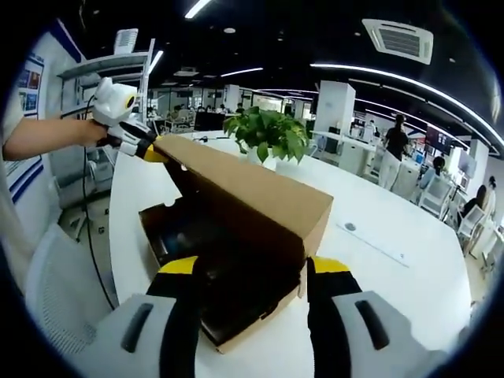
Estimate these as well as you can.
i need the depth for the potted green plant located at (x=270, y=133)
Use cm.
Close to 62.1 centimeters.
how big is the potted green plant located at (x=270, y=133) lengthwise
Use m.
0.365 meters or so.
